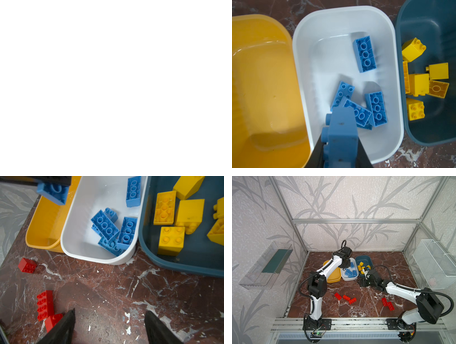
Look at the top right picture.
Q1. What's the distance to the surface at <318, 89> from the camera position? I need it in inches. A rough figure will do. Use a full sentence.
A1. The distance between the camera and the surface at <318, 89> comes out to 8 inches.

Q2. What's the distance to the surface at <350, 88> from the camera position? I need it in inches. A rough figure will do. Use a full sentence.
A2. The distance between the camera and the surface at <350, 88> comes out to 8 inches.

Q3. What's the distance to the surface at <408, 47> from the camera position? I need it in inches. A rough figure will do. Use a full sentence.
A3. The distance between the camera and the surface at <408, 47> comes out to 8 inches.

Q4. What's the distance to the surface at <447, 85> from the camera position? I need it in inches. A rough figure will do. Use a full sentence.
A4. The distance between the camera and the surface at <447, 85> comes out to 8 inches.

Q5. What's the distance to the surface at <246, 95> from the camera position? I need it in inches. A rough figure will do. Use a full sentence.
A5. The distance between the camera and the surface at <246, 95> comes out to 7 inches.

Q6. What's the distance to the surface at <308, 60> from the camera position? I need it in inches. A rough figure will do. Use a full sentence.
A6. The distance between the camera and the surface at <308, 60> comes out to 7 inches.

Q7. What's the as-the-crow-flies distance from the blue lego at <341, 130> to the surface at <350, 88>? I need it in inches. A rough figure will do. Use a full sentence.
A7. As the crow flies, the blue lego at <341, 130> to the surface at <350, 88> is 5 inches.

